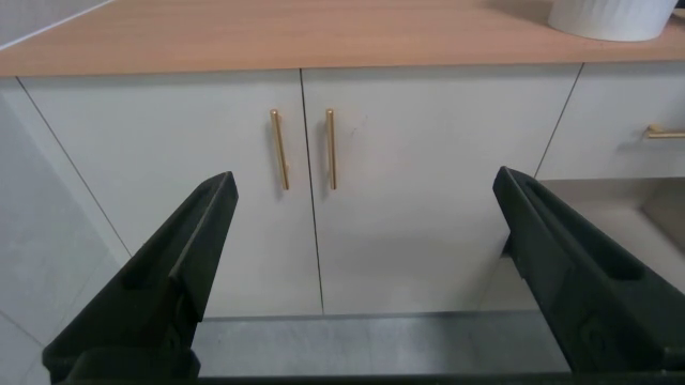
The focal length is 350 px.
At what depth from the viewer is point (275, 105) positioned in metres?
0.503

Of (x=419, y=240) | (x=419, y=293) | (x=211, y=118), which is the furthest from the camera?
(x=419, y=293)

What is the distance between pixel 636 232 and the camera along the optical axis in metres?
0.732

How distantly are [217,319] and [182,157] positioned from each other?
24.34 inches

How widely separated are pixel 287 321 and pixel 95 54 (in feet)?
2.604

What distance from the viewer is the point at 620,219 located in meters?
0.756

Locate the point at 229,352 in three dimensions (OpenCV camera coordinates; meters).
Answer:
(-0.299, 0.419, 0.940)

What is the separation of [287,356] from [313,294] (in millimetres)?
230

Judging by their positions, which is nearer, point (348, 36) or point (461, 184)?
point (348, 36)

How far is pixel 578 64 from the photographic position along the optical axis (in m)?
0.474

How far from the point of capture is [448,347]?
94.2cm

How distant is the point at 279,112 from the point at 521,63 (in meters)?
0.341

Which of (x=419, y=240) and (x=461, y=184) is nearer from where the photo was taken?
(x=461, y=184)

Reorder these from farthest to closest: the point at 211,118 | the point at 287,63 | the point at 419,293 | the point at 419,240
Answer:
the point at 419,293, the point at 419,240, the point at 211,118, the point at 287,63

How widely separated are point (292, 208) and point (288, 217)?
0.089 feet

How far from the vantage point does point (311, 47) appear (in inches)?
18.09

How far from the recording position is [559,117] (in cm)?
52.9

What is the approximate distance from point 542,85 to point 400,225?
13.07 inches

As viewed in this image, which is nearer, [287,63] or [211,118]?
[287,63]

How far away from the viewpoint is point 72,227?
62.0cm

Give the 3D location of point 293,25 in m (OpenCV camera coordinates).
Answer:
(-0.073, -0.278, 0.553)

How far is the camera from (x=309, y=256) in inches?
28.88

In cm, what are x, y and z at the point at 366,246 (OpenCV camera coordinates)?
(5.5, 9.9, 71.9)
